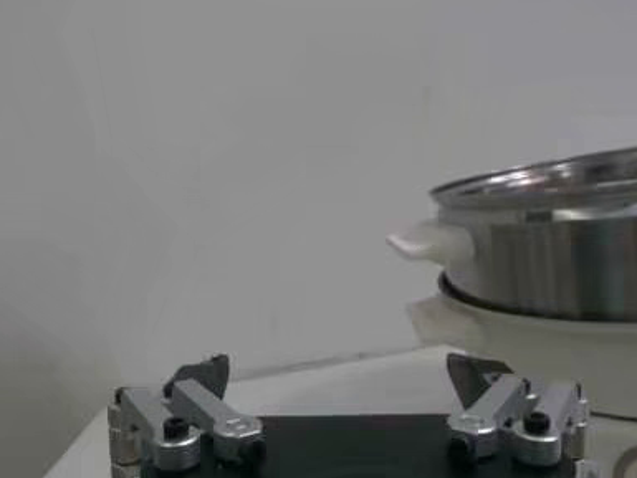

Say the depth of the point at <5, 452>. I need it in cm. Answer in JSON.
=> {"result_cm": 73.3}
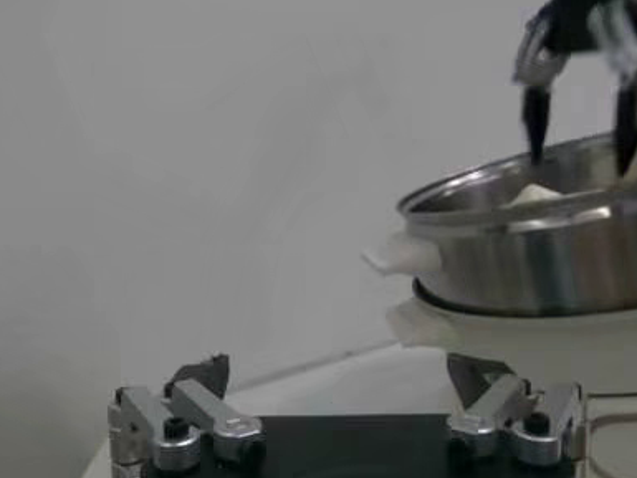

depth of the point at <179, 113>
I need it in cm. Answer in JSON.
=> {"result_cm": 69.0}
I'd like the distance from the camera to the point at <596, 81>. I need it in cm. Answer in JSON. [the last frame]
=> {"result_cm": 72.6}
